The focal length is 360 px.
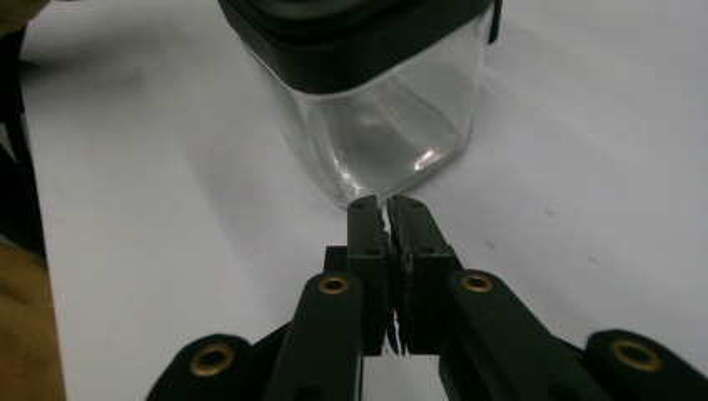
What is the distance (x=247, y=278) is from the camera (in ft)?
0.472

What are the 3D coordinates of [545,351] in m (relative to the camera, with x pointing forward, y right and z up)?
(0.047, 0.025, -0.020)

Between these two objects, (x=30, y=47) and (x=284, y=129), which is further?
(x=30, y=47)

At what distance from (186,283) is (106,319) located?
0.033m

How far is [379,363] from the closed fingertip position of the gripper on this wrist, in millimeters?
48

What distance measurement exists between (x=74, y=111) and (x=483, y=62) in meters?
0.238

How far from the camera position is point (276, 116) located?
190 mm

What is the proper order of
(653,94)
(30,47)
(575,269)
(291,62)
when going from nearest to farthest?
(291,62) → (575,269) → (653,94) → (30,47)

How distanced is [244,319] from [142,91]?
163 mm

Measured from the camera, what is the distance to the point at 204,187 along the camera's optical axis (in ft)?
0.563

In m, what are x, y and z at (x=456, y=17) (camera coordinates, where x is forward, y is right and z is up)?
(0.096, 0.027, 0.048)

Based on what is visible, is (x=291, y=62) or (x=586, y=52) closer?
(x=291, y=62)

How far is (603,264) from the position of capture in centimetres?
12.7

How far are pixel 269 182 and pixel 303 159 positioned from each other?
0.019m

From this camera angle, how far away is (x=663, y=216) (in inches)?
5.23

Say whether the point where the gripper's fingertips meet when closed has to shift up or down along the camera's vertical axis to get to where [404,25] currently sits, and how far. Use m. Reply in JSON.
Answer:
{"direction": "up", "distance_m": 0.049}

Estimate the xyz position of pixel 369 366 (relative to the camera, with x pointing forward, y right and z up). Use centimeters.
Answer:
(11.8, 0.5, -5.4)

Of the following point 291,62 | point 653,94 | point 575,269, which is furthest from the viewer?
point 653,94

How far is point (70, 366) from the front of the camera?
0.441 ft

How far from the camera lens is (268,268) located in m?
0.145

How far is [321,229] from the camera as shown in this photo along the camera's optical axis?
0.494ft

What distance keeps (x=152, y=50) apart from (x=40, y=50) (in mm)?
93

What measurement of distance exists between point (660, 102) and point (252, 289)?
192 millimetres

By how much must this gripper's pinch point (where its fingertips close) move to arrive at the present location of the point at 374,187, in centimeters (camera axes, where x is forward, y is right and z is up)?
(4.5, 0.0, 1.2)

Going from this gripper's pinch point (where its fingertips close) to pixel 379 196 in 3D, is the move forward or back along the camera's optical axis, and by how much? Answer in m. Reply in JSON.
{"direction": "forward", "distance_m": 0.041}

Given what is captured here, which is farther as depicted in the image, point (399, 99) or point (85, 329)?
point (399, 99)

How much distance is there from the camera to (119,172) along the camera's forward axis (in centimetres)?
18.5
